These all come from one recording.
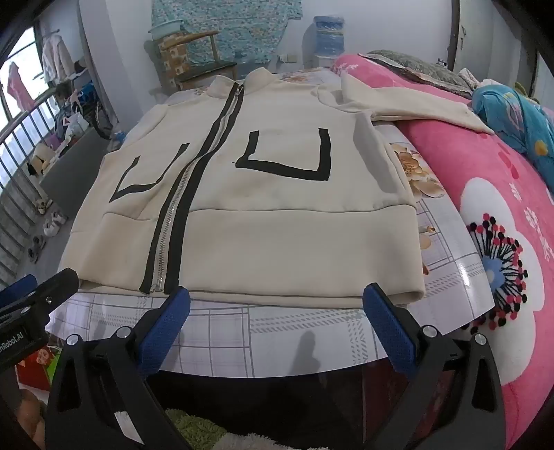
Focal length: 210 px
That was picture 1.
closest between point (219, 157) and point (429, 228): Point (429, 228)
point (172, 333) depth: 3.3 in
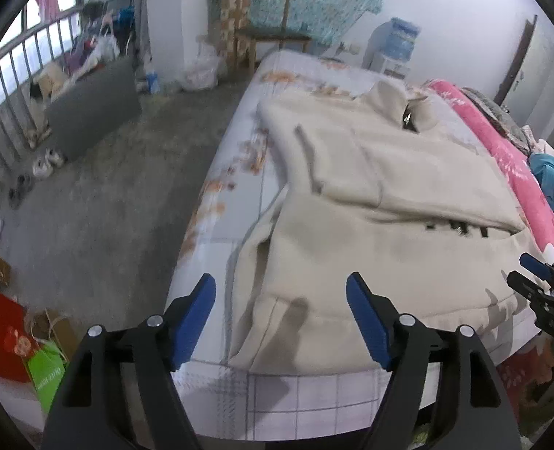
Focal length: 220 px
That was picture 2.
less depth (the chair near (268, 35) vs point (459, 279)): Point (459, 279)
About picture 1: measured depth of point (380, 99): 12.7 in
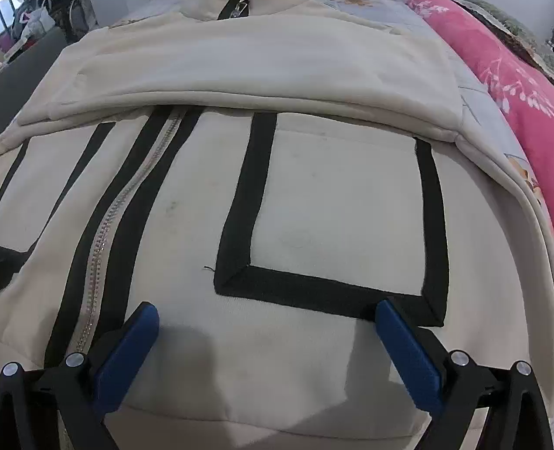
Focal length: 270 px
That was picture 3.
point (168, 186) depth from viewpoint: 5.4 in
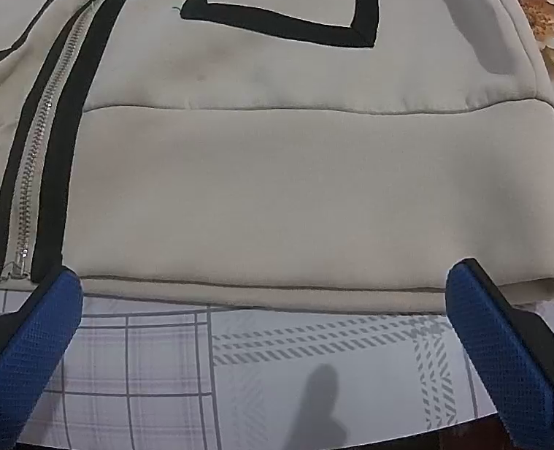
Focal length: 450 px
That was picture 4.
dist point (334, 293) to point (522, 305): 3.2 in
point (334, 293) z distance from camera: 7.0 in
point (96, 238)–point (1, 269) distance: 2.1 in
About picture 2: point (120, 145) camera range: 36.5 in
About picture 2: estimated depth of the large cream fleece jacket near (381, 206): 7.8 in
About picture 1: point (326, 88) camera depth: 16.6 in
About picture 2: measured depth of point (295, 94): 11.3 in
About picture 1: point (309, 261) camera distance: 7.4 in
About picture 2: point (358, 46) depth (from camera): 54.6 in
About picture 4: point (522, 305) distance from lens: 6.5 in
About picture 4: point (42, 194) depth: 7.8 in
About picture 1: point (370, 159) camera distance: 9.5 in
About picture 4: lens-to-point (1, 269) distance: 7.3 in
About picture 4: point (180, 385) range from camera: 6.6 in
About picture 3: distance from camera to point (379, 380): 3.8 in
